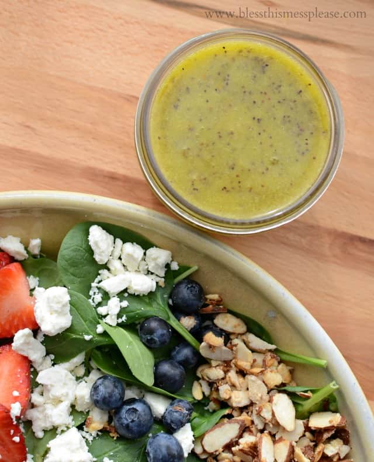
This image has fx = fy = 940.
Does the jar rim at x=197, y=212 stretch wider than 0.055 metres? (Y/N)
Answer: Y.
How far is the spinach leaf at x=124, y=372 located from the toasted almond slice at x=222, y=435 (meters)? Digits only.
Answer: 0.04
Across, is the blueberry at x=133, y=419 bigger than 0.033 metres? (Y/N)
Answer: N.
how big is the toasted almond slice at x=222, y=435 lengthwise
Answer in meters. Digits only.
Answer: 0.02
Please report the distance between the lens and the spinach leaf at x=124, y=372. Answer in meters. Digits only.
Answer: 0.35
